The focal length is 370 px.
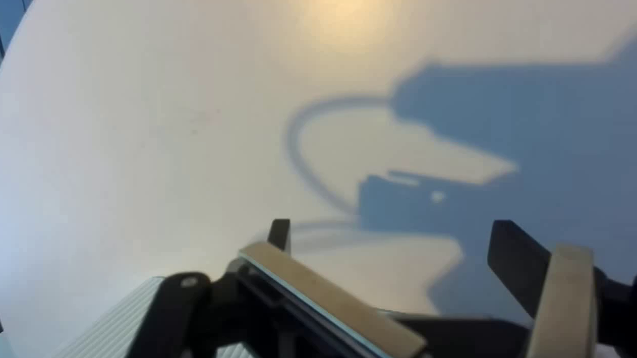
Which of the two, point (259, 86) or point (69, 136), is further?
point (69, 136)

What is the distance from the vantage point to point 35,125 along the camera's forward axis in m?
0.35

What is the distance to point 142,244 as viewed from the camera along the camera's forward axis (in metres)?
0.37

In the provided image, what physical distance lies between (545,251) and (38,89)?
407 millimetres

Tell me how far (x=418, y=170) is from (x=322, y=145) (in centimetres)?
7.5

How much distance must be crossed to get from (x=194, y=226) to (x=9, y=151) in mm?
207

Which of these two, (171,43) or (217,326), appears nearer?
(217,326)

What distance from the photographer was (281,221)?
5.90 inches

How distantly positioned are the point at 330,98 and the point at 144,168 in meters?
0.19

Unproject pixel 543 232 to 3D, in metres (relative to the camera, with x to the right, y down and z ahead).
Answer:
(0.161, 0.039, 0.266)

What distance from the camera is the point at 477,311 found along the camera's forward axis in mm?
303

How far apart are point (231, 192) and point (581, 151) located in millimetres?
262

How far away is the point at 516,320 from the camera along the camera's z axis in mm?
296

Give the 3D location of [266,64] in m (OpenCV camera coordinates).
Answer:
(-0.039, -0.085, 0.277)

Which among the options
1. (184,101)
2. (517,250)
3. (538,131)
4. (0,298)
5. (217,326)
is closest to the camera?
(217,326)

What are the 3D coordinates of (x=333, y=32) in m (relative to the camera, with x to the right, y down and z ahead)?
(0.010, -0.101, 0.257)

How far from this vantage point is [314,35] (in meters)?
0.26

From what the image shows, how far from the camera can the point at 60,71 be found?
327mm

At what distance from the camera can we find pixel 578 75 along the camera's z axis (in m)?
0.23

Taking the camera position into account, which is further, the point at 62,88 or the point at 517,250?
the point at 62,88

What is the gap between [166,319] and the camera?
3.40 inches

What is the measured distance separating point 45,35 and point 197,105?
0.15 metres

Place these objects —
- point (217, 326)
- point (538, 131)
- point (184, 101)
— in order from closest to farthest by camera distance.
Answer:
point (217, 326), point (538, 131), point (184, 101)
